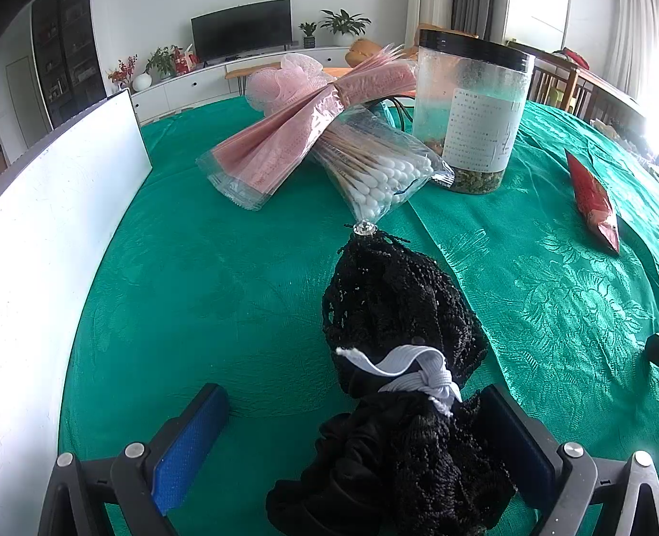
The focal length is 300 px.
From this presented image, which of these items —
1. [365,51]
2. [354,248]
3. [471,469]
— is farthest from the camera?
[365,51]

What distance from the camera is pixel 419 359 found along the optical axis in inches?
3.31

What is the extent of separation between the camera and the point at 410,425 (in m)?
0.072

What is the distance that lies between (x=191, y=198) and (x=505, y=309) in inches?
9.72

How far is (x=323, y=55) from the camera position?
2.170 m

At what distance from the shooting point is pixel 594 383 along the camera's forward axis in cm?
10.2

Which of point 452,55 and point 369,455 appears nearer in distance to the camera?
point 369,455

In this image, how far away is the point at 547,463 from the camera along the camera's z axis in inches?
1.91

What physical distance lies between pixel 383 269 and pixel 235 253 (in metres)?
0.109

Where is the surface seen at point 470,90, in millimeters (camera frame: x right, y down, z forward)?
(87, -118, 152)

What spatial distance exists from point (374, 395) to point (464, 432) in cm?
3.2

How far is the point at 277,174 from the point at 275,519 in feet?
0.633

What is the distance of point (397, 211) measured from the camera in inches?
7.76

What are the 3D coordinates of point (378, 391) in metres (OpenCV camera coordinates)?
(0.015, 0.038, 0.086)

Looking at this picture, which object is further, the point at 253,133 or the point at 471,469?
the point at 253,133

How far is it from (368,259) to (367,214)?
0.076m

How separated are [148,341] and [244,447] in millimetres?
82

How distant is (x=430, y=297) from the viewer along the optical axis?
0.312 ft

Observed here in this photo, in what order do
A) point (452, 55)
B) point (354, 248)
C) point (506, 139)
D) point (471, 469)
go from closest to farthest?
point (471, 469), point (354, 248), point (452, 55), point (506, 139)

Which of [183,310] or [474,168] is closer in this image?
[183,310]

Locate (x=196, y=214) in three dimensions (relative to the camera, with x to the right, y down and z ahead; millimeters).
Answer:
(-104, -44, 213)

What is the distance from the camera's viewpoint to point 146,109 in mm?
2125

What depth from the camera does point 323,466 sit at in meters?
0.075
